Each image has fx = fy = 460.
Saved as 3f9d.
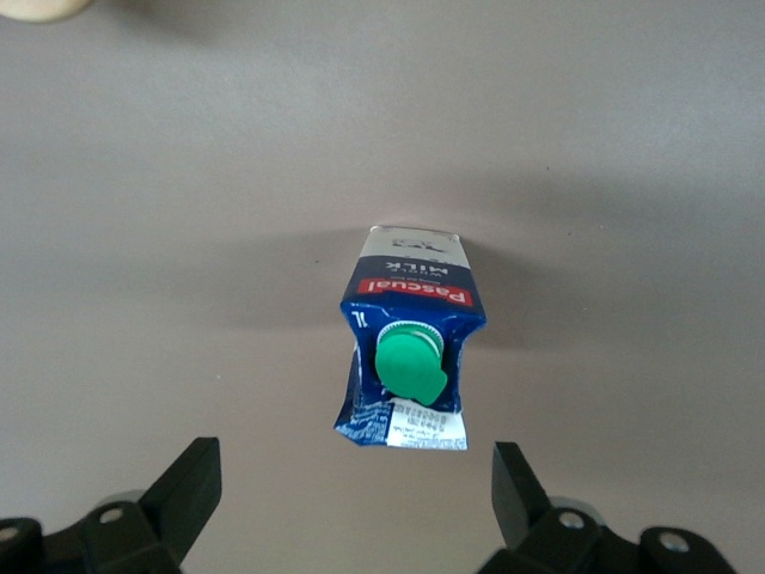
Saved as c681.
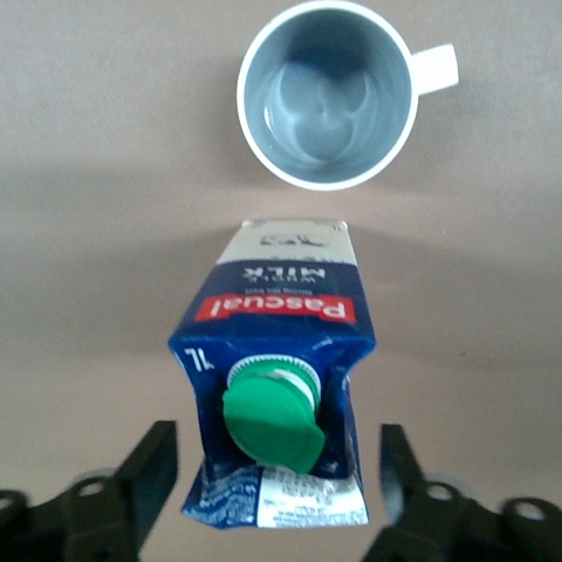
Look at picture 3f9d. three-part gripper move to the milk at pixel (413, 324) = right: 2.3 cm; up: 4.2 cm; forward: 5.7 cm
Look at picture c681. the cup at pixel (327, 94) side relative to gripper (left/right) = right
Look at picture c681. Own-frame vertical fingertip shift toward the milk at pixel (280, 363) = up
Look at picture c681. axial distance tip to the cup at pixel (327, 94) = 14.6 cm
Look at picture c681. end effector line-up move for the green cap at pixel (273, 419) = left: 0.0 cm; up: 2.2 cm
